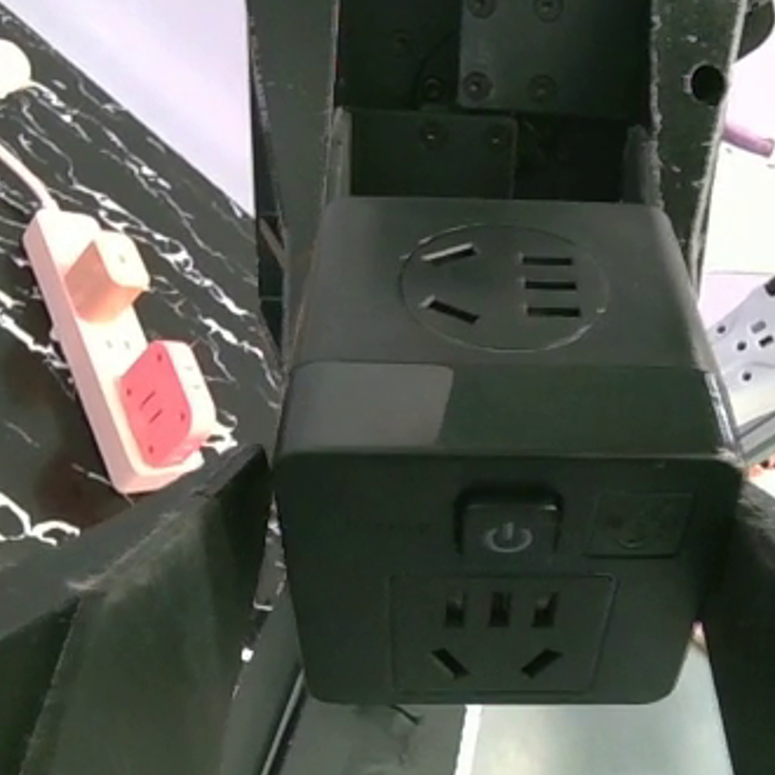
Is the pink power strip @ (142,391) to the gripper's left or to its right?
left
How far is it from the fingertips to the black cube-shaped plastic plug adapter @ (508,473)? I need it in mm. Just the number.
40
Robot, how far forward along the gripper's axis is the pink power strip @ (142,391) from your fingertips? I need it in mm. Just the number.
254
